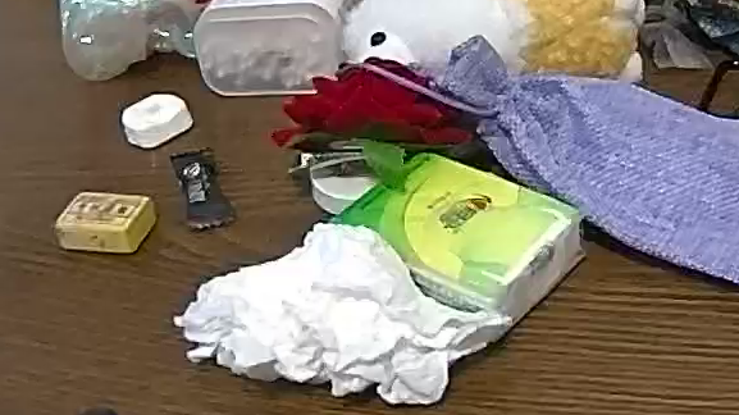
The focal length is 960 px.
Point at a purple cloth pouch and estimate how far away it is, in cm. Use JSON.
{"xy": [649, 168], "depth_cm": 31.4}
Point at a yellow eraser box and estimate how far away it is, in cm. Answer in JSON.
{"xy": [106, 224], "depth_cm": 32.3}
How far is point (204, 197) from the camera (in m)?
0.340
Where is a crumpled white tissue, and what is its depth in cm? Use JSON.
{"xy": [332, 315], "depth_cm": 25.3}
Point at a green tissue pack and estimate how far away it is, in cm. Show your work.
Pixel: (471, 224)
Endpoints: (365, 194), (562, 277)
Span in pixels = √((562 - 365)² + (277 - 194)²) = 214 px
True span ≈ 6.8 cm
Depth = focal length · true span / span in pixels = 960 · 6.8 / 214 = 30.5 cm
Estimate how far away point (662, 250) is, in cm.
29.2
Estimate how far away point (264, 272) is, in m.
0.271
